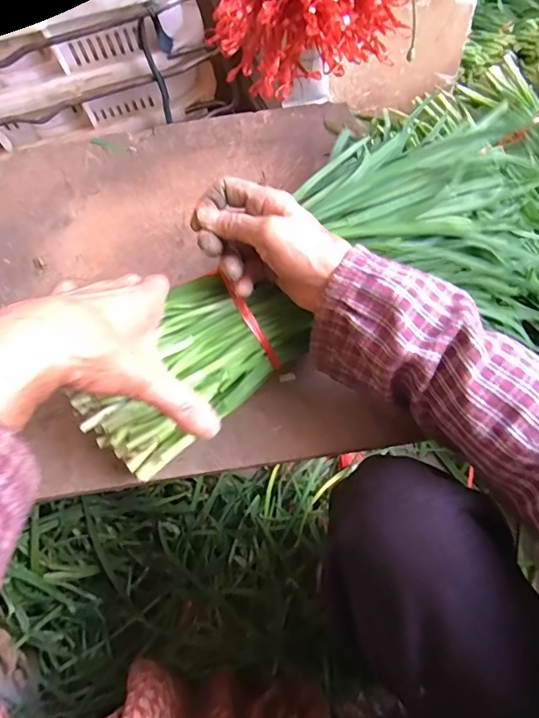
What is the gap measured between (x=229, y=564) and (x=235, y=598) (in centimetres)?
4.3

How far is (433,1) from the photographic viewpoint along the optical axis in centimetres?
63.7

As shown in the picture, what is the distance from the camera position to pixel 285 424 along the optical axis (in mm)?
383

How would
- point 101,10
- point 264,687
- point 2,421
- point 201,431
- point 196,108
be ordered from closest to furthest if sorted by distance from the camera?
point 2,421 → point 201,431 → point 101,10 → point 264,687 → point 196,108

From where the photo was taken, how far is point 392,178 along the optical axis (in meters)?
0.383

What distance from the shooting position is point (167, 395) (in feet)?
0.853

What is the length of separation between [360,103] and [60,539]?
0.784 meters

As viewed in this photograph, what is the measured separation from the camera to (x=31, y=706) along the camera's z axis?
0.584 metres

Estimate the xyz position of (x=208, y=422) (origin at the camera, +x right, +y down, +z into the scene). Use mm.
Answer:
(-35, 36, 276)

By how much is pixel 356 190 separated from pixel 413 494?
0.251 metres

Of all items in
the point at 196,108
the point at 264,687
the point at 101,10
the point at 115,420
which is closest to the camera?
the point at 115,420

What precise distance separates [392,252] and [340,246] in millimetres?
85

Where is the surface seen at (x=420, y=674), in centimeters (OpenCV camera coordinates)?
(8.6, 17.7, 27.5)

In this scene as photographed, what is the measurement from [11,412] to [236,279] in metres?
0.160

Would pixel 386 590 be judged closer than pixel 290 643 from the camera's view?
Yes

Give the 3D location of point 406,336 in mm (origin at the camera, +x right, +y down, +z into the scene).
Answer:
(83, -15, 271)

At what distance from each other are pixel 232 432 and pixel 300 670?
37.5 cm

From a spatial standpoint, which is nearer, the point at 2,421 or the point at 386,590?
the point at 2,421

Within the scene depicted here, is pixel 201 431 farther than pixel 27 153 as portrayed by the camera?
No

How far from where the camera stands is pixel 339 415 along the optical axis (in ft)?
1.236

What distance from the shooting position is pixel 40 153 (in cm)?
56.3

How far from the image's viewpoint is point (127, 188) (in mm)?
518

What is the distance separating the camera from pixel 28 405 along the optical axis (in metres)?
0.198
